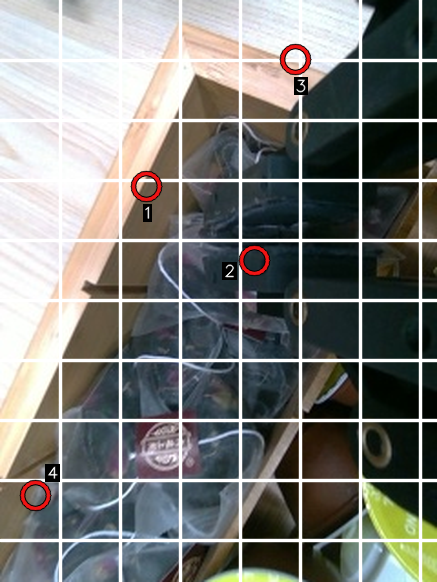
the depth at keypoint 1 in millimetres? 114 mm
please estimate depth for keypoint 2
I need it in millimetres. 84 mm
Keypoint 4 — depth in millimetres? 149 mm
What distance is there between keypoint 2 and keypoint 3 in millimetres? 136 mm
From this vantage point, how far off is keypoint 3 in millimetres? 173 mm
